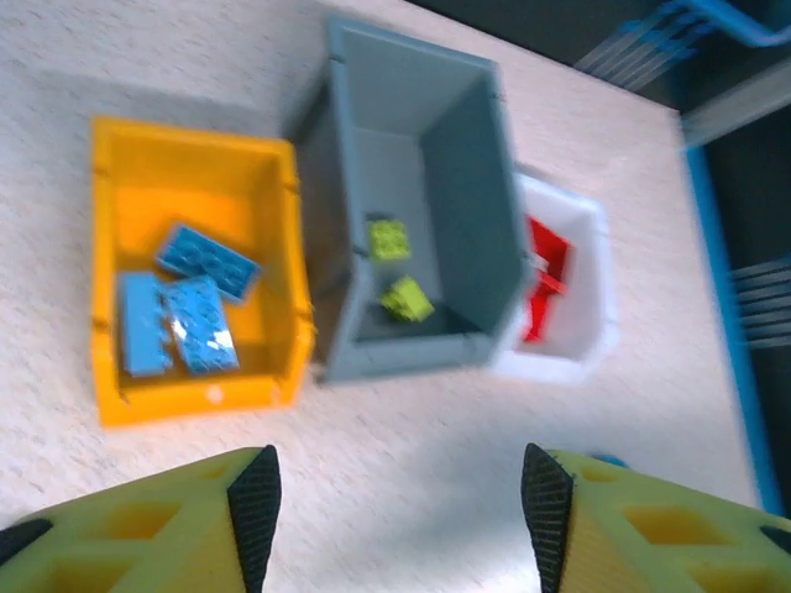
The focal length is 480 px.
If this photo were flipped top to bottom, would the light blue lego at (146,358) appear to the left or right of the lime green brick at (388,234)?
(1) right (2) left
2
If the picture were flipped upside down, would the lime green brick at (388,234) be below the light blue lego at (146,358)?
(1) no (2) yes
2
Nudge the light blue lego at (146,358) a little rightward in the picture: are the lime green brick at (388,234) and the light blue lego at (146,358) then closer together or further apart?
(1) further apart (2) closer together
2
If you guide a person facing the camera toward the yellow bin at (229,185) by clock directions, with 12 straight ahead, is it closer to 9 o'clock or 3 o'clock?
(1) 3 o'clock (2) 9 o'clock
1
If the yellow bin at (229,185) were dragged vertically to the bottom of the photo, would the bottom-right quarter contain it?
(1) yes (2) no
2
